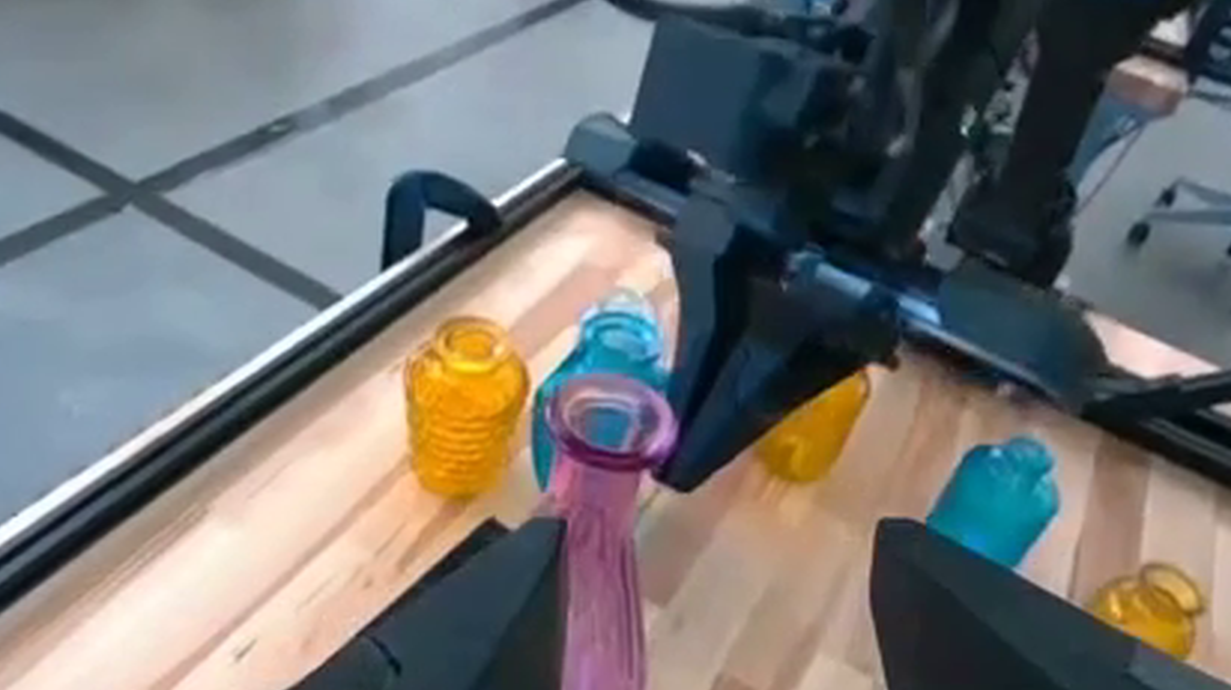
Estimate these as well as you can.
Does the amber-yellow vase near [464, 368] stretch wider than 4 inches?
nope
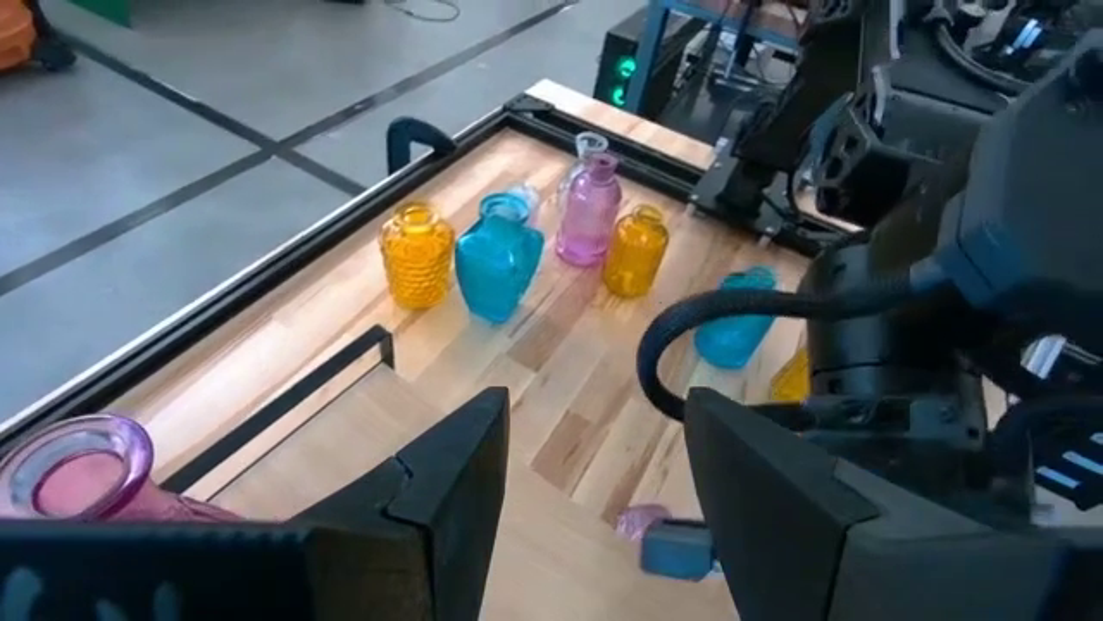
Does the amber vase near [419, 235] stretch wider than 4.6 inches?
nope
